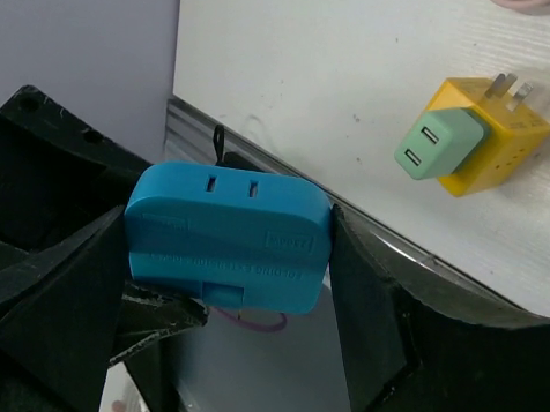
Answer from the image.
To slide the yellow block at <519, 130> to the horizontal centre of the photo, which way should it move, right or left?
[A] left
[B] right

[A] left

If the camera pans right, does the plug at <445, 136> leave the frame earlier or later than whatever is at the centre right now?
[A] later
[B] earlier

[A] later

